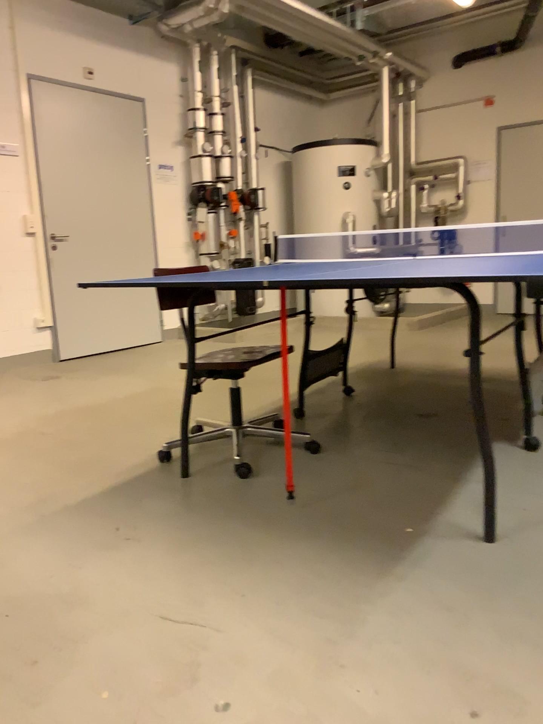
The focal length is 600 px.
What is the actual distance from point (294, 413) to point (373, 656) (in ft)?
5.86

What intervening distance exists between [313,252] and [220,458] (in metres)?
1.33

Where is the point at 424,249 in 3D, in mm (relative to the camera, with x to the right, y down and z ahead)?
(743, -507, 2895)

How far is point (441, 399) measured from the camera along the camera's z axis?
3.24m

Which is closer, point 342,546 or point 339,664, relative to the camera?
point 339,664

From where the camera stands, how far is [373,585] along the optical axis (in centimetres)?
149

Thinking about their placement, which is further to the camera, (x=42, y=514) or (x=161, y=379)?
(x=161, y=379)

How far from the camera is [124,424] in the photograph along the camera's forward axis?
3.01 m

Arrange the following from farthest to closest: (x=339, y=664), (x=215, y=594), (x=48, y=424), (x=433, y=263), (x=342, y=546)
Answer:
(x=48, y=424), (x=342, y=546), (x=433, y=263), (x=215, y=594), (x=339, y=664)

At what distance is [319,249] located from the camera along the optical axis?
3.28m

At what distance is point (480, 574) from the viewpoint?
1.52 meters

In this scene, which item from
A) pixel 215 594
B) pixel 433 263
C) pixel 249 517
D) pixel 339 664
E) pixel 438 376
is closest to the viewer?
pixel 339 664

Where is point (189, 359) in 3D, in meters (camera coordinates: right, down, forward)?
(-0.33, 0.02, 2.46)

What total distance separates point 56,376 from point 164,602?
311 cm

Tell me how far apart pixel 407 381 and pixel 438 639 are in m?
2.46

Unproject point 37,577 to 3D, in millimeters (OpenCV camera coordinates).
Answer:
(-626, 598, 1610)

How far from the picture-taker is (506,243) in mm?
2805

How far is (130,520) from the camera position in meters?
1.93

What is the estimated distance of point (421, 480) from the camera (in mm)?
2135

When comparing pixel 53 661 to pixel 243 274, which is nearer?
pixel 53 661

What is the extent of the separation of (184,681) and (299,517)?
0.77 m

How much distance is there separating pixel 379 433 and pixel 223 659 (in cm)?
162

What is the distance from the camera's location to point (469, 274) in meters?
1.41
